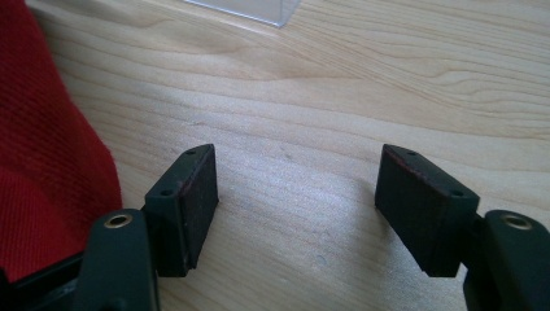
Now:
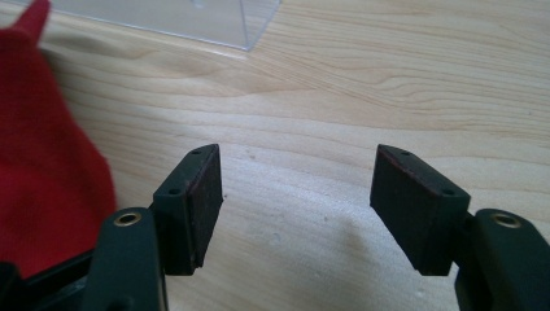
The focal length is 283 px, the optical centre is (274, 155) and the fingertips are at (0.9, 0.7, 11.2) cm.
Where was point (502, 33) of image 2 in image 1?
out of view
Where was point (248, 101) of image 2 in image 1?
[281, 88]
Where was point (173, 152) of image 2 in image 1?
[189, 143]
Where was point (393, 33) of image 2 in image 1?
[449, 18]
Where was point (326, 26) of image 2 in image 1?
[370, 6]
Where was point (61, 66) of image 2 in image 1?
[55, 30]
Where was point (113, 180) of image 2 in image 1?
[118, 175]
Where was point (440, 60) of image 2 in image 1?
[506, 54]
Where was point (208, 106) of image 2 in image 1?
[232, 91]
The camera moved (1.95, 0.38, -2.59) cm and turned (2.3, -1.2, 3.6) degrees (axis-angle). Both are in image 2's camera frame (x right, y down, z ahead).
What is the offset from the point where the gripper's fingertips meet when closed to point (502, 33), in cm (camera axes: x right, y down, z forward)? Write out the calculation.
Match in image 1: out of view, so can't triangulate
Estimated depth ~ 18.3 cm
Right of the camera ~ 14.9 cm
Down from the camera ~ -8.0 cm
Offset = (right, down, depth) - fingertips = (14.9, -8.0, 18.3) - (0.9, 0.7, 11.2) = (14.0, -8.7, 7.1) cm
Between the fingers? no
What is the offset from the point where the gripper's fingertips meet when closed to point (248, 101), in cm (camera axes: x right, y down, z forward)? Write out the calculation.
Match in image 1: (281, 88)
Lens distortion: small
Corrected for the turn = (281, 88) rotated by (-2.3, 1.2, -3.6) degrees = (283, 99)
Disparity in x = 283 - 248 = 35 px
Pixels from centre = 283 - 274 = 9 px
Depth = (focal length * move right - pixels from centre * move ahead) / disparity = (283 * 1.95 - 9 * (-2.59)) / 35 = (551.85 - (-23.31)) / 35 = 575.16 / 35 = 16.4 cm
Right of the camera = (x - centre x) * depth / focal length = (248 - 274) * 16.4 / 283 = -1.5 cm
Down from the camera = (y - centre y) * depth / focal length = (101 - 155) * 16.4 / 283 = -3.1 cm
Offset = (right, down, depth) - fingertips = (-1.5, -3.1, 16.4) - (0.9, 0.7, 11.2) = (-2.4, -3.8, 5.2) cm
Between the fingers? no
